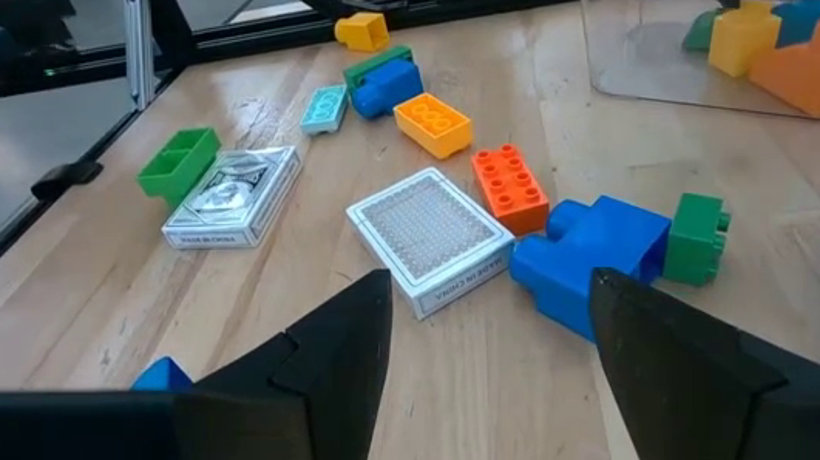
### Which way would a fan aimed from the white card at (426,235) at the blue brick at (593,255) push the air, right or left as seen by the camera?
right

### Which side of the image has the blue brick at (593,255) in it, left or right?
right

